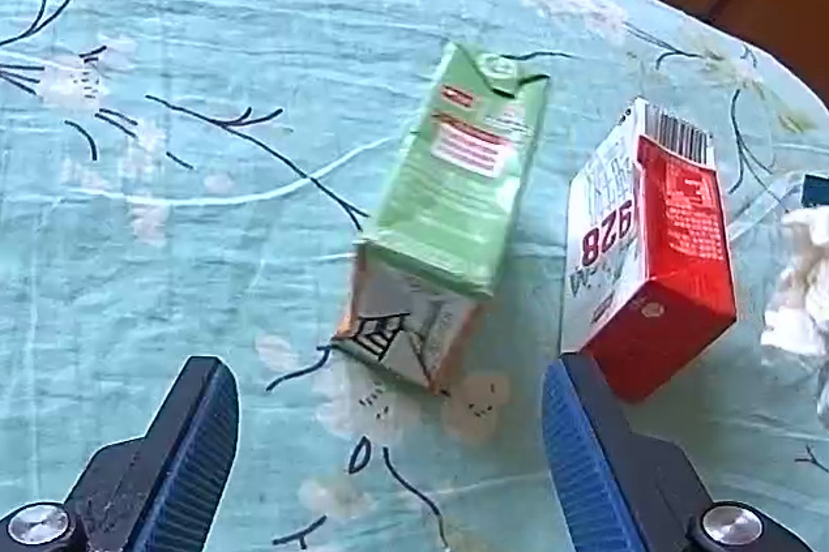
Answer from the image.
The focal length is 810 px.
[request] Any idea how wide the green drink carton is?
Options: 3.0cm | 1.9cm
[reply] 3.0cm
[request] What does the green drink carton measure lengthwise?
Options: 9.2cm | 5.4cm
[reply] 9.2cm
